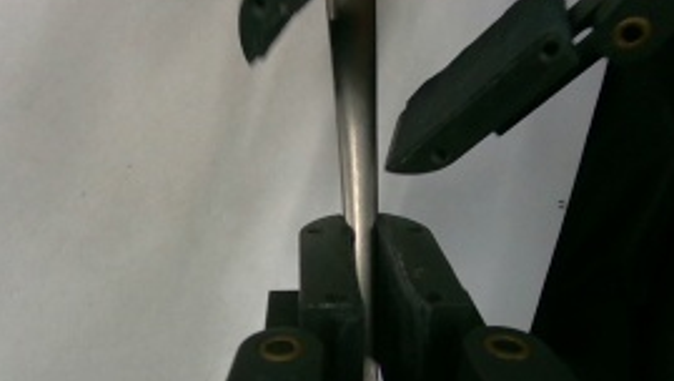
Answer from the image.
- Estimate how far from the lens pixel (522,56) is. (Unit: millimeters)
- Roughly 91 mm.
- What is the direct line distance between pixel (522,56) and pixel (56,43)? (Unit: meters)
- Around 0.140 m, point to point.
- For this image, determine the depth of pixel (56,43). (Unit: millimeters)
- Somewhere near 166 mm.
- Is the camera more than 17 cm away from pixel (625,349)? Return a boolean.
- True
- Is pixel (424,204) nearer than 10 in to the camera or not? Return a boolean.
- True
